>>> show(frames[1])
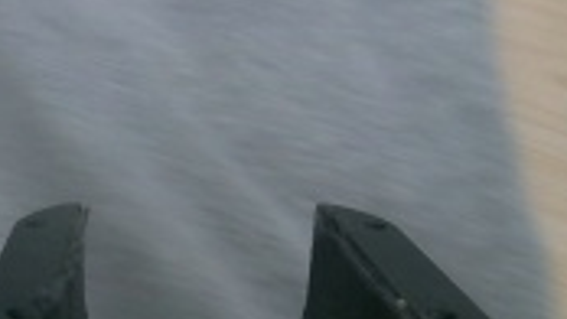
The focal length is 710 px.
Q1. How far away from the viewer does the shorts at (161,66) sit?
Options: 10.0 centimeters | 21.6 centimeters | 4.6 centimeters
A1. 21.6 centimeters

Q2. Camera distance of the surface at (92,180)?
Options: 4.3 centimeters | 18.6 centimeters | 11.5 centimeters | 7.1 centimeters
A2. 18.6 centimeters

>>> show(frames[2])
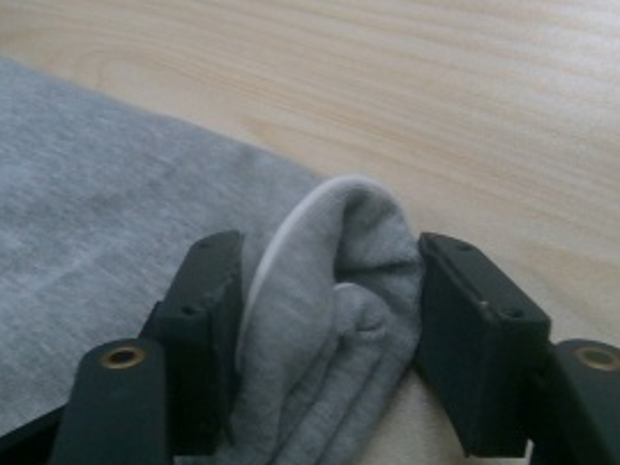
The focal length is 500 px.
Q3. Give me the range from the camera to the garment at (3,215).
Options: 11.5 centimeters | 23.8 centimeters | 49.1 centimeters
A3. 11.5 centimeters

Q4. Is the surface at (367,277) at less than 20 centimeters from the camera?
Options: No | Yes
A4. Yes

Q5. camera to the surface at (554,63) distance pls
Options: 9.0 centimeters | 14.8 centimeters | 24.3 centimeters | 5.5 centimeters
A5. 14.8 centimeters

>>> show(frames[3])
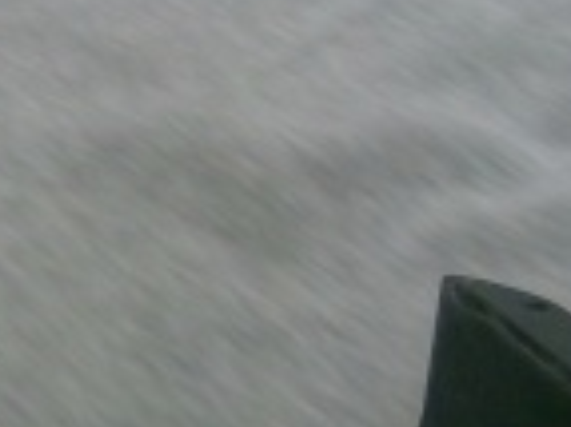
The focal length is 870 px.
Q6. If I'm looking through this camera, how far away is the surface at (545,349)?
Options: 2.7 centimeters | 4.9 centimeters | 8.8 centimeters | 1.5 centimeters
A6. 8.8 centimeters

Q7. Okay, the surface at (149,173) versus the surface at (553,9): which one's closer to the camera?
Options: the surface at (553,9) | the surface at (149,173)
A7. the surface at (149,173)

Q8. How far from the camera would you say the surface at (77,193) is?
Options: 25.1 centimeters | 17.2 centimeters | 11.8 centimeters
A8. 17.2 centimeters

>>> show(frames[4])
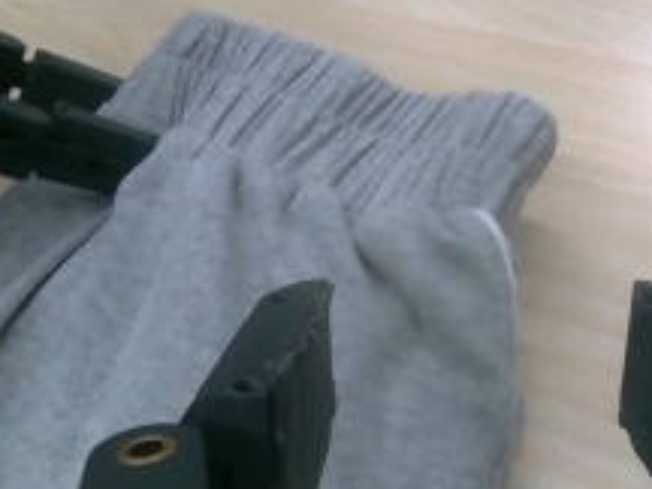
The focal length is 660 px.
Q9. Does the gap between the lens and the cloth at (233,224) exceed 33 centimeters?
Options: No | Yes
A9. No

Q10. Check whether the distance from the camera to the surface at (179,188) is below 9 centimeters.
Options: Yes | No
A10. No

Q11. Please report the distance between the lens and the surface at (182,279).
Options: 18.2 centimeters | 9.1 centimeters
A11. 18.2 centimeters

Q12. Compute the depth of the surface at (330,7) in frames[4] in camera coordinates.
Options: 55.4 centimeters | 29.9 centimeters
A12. 29.9 centimeters

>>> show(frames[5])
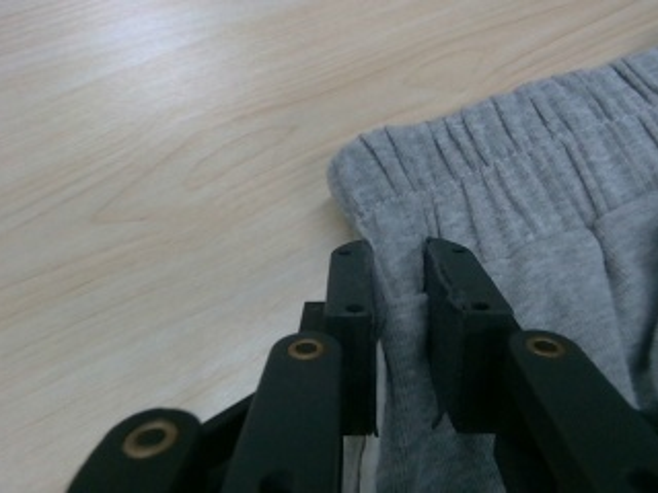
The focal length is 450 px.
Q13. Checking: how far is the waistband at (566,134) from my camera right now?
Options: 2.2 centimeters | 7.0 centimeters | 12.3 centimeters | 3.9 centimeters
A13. 12.3 centimeters

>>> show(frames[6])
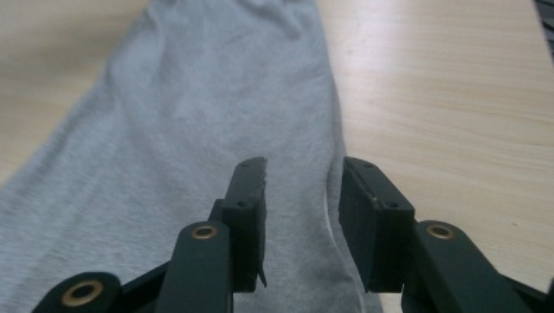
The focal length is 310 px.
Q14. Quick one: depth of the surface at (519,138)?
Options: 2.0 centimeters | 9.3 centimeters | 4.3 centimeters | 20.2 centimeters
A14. 20.2 centimeters

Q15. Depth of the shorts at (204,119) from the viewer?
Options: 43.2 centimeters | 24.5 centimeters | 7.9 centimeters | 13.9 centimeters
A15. 24.5 centimeters

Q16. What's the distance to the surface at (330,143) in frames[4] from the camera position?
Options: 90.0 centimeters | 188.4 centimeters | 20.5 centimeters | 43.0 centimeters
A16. 20.5 centimeters

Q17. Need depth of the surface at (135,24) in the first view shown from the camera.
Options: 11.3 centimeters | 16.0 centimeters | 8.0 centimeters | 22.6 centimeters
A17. 22.6 centimeters

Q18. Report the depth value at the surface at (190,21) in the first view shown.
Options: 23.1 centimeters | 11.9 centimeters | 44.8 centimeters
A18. 23.1 centimeters

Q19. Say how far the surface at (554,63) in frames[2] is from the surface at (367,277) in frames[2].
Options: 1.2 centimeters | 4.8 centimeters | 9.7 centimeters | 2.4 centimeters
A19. 9.7 centimeters

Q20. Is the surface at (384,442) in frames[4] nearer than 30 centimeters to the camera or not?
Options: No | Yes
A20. Yes

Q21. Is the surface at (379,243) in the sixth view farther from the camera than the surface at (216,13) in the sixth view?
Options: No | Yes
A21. No

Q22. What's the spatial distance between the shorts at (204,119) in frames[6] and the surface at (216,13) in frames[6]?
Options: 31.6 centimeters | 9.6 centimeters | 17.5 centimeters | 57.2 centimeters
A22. 17.5 centimeters

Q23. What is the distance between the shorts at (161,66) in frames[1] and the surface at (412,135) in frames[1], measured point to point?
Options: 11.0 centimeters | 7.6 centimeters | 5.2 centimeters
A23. 7.6 centimeters

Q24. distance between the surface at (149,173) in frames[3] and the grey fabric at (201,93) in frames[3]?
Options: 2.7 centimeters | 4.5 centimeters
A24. 2.7 centimeters

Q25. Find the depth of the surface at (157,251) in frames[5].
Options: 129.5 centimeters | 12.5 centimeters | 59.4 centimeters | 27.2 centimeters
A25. 12.5 centimeters

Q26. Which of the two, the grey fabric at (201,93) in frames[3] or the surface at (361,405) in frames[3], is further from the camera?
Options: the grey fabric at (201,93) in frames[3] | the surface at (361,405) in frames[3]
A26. the grey fabric at (201,93) in frames[3]

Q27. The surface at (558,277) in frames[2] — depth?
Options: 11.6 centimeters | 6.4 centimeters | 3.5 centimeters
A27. 11.6 centimeters

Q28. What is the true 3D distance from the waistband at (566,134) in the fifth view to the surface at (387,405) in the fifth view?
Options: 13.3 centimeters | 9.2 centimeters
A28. 9.2 centimeters

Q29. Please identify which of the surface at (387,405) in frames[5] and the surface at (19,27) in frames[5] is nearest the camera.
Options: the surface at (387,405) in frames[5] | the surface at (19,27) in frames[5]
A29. the surface at (387,405) in frames[5]

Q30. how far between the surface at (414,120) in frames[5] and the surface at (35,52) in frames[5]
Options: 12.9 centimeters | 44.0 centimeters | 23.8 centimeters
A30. 12.9 centimeters

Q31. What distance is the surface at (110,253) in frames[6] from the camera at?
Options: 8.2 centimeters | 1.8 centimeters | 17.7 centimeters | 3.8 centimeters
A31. 17.7 centimeters

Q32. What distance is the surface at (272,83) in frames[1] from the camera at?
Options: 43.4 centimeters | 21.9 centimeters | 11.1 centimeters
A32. 21.9 centimeters

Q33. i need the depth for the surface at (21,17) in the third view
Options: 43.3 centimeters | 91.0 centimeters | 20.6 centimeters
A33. 20.6 centimeters

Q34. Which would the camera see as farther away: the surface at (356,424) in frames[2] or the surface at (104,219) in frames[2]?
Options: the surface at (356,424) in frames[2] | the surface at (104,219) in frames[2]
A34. the surface at (104,219) in frames[2]

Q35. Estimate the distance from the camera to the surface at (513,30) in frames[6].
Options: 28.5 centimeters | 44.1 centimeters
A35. 28.5 centimeters

